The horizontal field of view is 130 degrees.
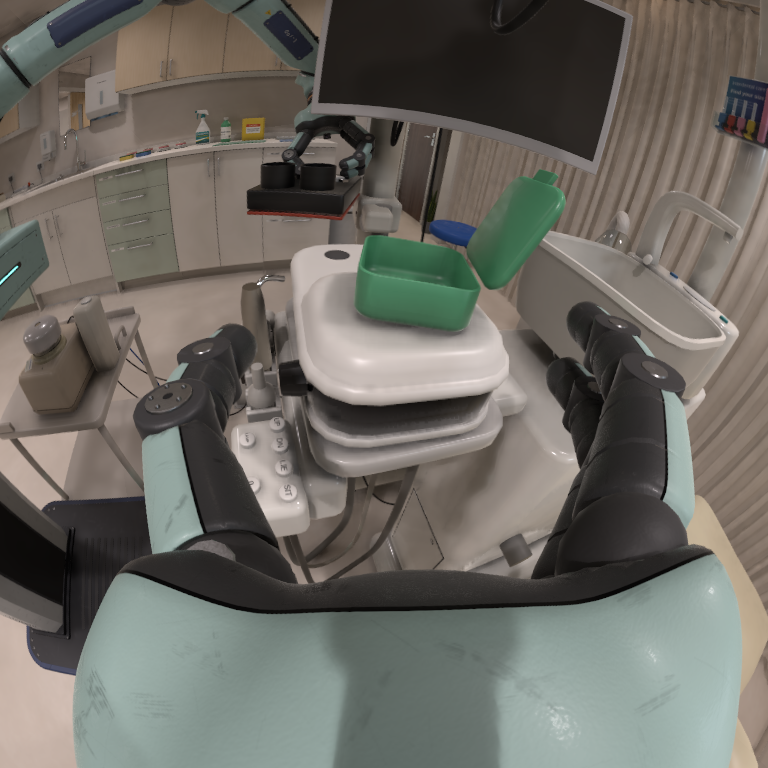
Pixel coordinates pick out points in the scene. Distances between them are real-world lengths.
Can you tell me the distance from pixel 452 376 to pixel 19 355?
2599 mm

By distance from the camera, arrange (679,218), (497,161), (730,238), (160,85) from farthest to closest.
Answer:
(497,161), (160,85), (679,218), (730,238)

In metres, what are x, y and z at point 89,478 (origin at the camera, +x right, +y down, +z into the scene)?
(-0.980, 0.315, 0.794)

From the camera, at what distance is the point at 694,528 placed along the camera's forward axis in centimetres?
53.6

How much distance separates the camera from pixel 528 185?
0.650 ft

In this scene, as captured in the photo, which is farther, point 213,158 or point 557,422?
point 213,158

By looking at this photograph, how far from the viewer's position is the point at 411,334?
219 mm

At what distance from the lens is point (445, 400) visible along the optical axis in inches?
8.93

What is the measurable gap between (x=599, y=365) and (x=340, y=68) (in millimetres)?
536

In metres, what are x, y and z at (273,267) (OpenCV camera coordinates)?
(-0.787, -0.830, 2.227)

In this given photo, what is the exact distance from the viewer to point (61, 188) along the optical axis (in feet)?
3.819

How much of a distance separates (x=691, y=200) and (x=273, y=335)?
2.202 feet

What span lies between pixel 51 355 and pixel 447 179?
3148 millimetres

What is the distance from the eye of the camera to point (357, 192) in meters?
0.548

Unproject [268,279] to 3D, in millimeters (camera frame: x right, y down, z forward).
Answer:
(-103, -93, 280)

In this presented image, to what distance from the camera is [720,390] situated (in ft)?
3.128

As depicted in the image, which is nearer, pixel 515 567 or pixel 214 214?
pixel 515 567

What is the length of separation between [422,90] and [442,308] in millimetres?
391

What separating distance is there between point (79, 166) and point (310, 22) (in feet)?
6.326

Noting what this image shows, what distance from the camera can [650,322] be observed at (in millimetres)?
244

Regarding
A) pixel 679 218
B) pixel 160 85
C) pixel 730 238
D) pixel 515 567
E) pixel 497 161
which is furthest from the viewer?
pixel 497 161

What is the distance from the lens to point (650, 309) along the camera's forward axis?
433 millimetres

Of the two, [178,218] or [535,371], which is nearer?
[535,371]
